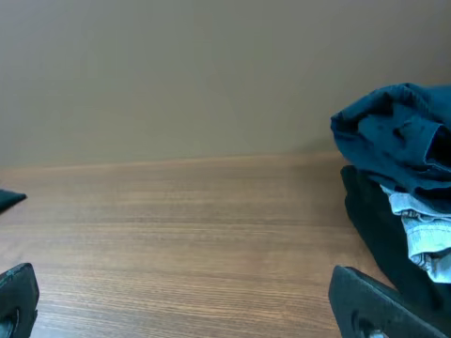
(1) Along the approach direction, how far must the gripper still advance to reach the cloth at (x=413, y=132) in m?
Solution: About 0.209 m
(2) Checking alignment with the cloth at (x=413, y=132): does the arm go left or right?
Solution: Right
